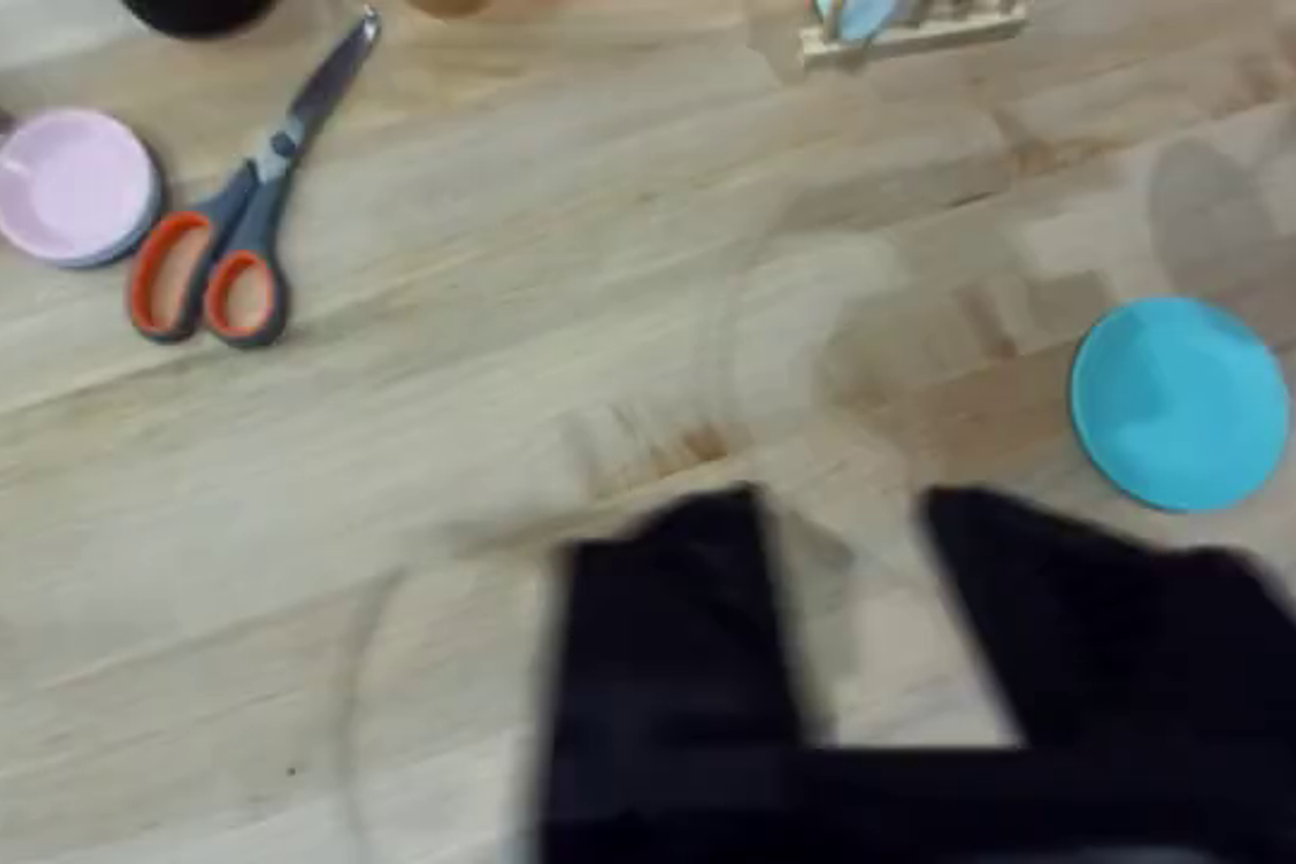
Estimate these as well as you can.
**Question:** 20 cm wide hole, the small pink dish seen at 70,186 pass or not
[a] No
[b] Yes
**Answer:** b

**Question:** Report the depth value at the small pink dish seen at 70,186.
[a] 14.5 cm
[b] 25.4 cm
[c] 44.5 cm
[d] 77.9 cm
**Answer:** c

